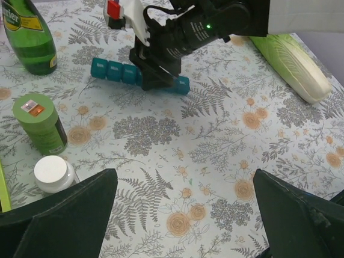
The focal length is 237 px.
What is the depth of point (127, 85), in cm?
50.0
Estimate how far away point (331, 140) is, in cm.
58.2
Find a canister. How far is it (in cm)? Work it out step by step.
Position in the image: (39, 123)
Edges: (27, 134), (57, 113)
Span in the image = sqrt((57 - 27)^2 + (134 - 113)^2) = 37 px
Physical span: about 5.2 cm
Depth = focal length * physical span / span in the image = 237 * 5.2 / 37 = 33.3 cm
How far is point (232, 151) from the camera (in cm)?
49.2
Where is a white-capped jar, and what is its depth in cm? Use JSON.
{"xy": [55, 174], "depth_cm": 30.3}
